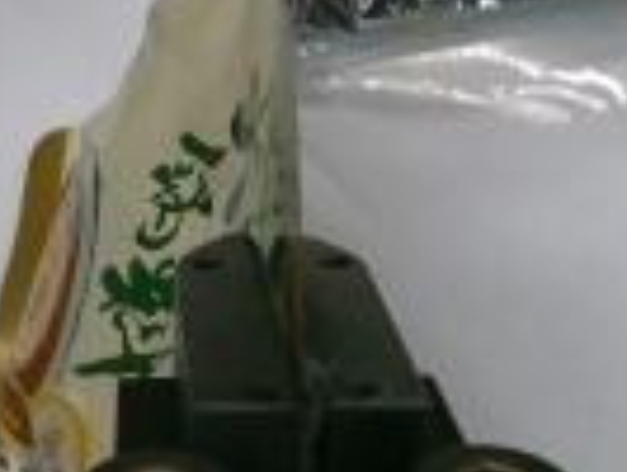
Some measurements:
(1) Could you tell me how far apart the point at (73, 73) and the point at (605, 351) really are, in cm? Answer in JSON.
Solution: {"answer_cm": 15.9}
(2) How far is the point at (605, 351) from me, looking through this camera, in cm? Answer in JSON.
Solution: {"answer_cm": 23.6}
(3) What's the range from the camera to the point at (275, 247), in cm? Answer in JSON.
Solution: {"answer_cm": 10.3}
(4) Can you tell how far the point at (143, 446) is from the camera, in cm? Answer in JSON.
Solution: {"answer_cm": 8.7}
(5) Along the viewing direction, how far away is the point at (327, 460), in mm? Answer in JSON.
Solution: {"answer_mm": 81}
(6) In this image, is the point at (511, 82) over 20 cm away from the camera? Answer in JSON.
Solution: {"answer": true}
